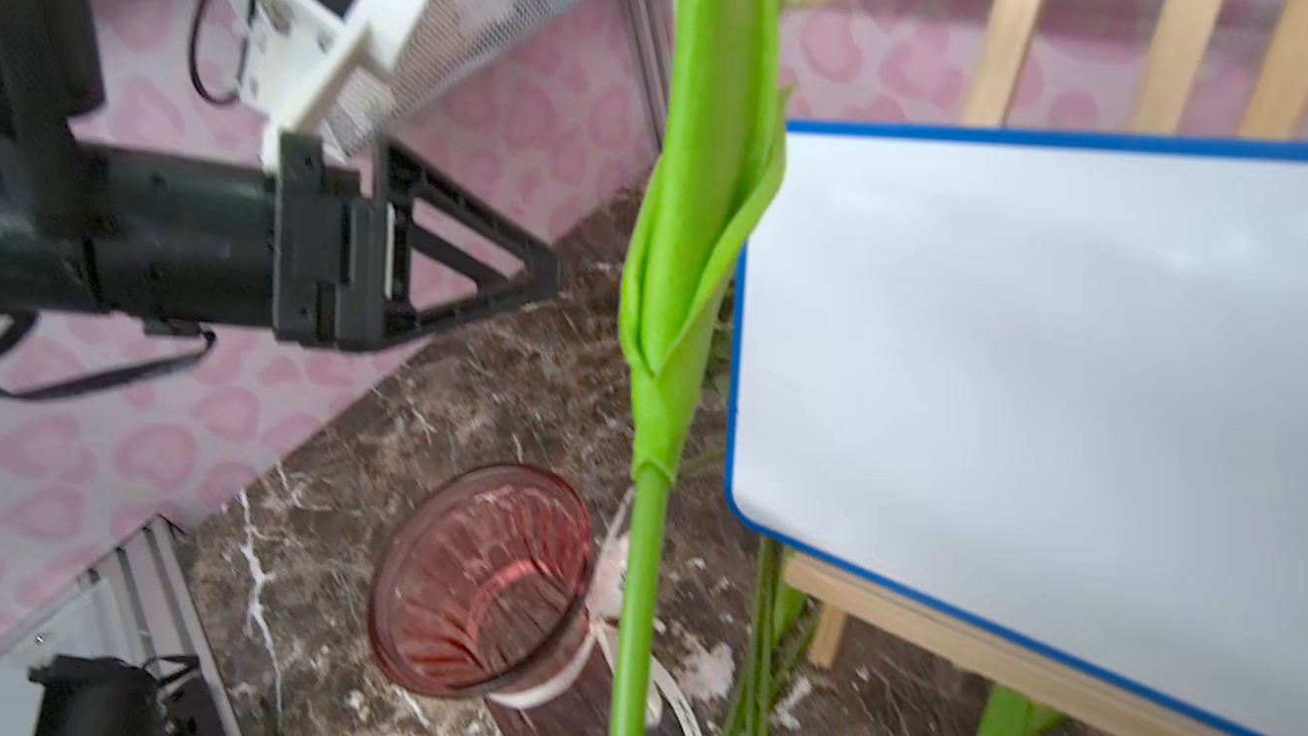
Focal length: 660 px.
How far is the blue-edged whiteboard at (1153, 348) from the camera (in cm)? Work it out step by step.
Actual size ≈ 21.5 cm
Edges: (1139, 689), (1162, 139)
Size in pixels = sqrt((1162 - 1139)^2 + (689 - 139)^2) = 550 px
Distance from the camera = focal length * actual size / size in pixels = 660 * 21.5 / 550 = 25.8 cm
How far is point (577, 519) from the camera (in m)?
0.273
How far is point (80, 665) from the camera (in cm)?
40.7
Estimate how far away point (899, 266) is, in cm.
28.8
